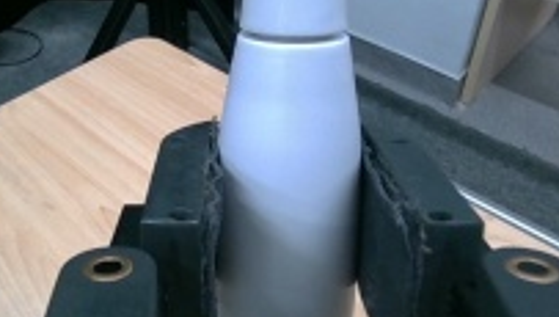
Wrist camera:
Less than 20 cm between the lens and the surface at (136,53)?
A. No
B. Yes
A. No
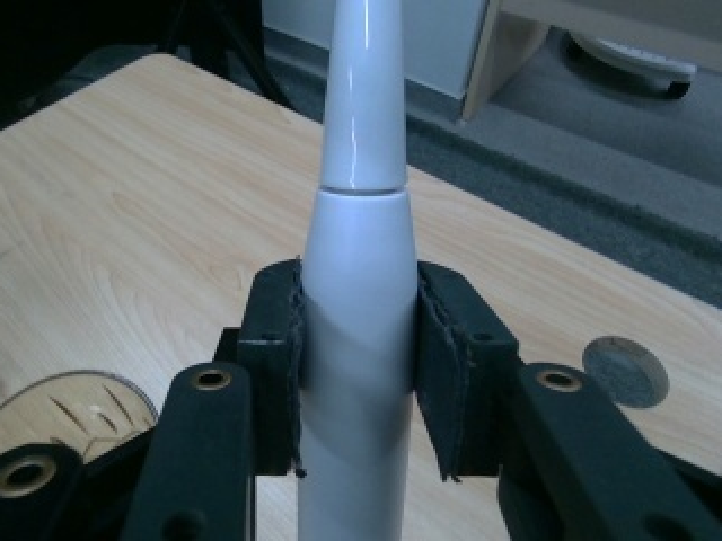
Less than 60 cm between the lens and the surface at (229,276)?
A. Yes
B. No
A. Yes
